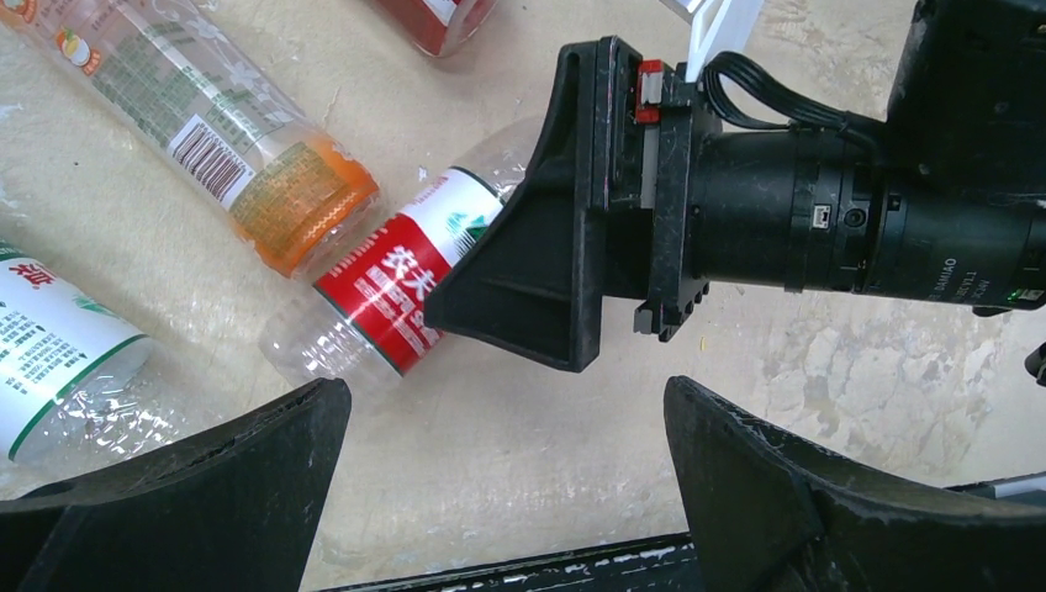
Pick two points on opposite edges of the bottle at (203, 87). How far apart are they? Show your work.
Actual span ≈ 5.5 cm
Opposite edges: (151, 144), (238, 50)
Span in the image = √((238 - 151)² + (144 - 50)²) = 128 px
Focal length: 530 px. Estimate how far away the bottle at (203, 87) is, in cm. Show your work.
Distance from the camera = focal length · actual span / span in the image = 530 · 5.5 / 128 = 22.8 cm
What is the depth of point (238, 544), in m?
0.092
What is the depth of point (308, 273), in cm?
28.2
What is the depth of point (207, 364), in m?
0.265
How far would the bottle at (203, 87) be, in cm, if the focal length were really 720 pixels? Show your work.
Distance from the camera = focal length · actual span / span in the image = 720 · 5.5 / 128 = 30.9 cm
